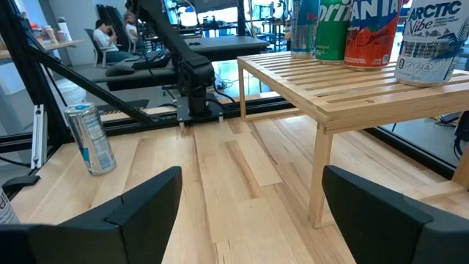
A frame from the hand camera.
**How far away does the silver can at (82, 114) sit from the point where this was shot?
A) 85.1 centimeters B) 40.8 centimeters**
B

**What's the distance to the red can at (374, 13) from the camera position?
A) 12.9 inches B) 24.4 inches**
A

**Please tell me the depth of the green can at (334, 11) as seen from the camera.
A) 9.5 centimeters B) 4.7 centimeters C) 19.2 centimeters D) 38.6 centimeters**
D

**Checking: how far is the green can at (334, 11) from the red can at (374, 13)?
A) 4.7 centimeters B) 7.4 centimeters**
B

